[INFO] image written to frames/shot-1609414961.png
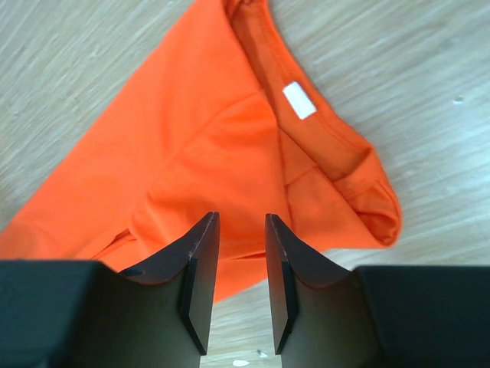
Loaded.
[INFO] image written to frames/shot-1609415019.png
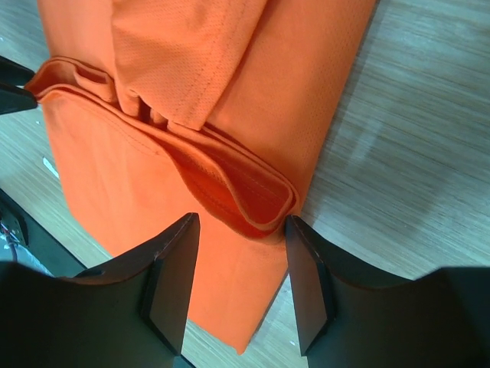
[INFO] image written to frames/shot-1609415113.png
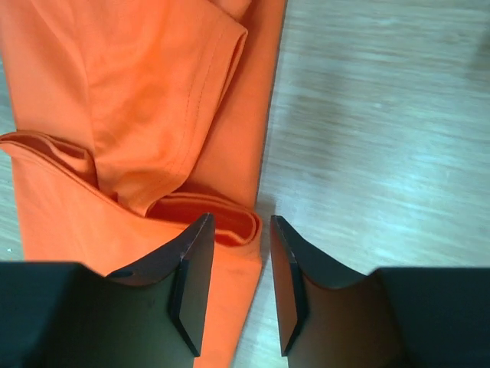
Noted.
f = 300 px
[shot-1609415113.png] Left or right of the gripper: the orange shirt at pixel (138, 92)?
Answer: left
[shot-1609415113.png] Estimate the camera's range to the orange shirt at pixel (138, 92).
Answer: 197 mm
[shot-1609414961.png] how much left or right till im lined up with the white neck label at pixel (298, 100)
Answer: right by 40 mm
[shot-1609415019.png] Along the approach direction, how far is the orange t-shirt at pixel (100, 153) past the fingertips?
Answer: 83 mm
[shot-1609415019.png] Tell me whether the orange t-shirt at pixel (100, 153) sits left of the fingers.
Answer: yes
